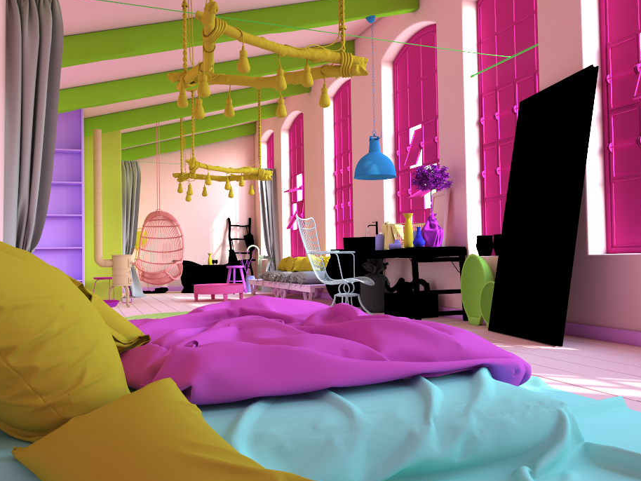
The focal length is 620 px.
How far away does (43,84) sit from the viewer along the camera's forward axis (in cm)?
465

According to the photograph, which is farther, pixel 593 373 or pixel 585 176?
pixel 585 176

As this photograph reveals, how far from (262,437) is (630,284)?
395 centimetres

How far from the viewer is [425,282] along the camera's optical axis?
24.5 ft

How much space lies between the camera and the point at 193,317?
121 inches

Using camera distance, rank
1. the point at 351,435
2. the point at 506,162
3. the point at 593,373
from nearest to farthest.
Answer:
the point at 351,435, the point at 593,373, the point at 506,162

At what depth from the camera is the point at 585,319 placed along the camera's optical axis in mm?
5239

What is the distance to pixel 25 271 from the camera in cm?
180

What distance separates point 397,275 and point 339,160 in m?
3.22

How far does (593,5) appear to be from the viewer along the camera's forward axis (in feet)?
17.4

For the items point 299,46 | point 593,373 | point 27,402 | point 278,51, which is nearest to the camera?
point 27,402

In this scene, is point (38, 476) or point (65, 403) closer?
point (38, 476)

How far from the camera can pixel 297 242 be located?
13.2 metres

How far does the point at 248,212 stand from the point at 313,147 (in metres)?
4.38

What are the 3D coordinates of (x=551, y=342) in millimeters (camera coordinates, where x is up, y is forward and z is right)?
(-790, 4801, 1790)

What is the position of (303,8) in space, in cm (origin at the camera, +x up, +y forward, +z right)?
(271, 728, -20)

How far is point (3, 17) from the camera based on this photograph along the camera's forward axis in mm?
4541

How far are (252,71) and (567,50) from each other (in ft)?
16.3

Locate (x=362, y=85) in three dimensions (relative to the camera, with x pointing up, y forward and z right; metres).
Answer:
(2.36, 9.47, 0.64)

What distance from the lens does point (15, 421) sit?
173 centimetres

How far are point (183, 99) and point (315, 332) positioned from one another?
3651mm

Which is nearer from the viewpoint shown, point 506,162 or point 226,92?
point 506,162

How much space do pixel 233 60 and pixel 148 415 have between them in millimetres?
8124
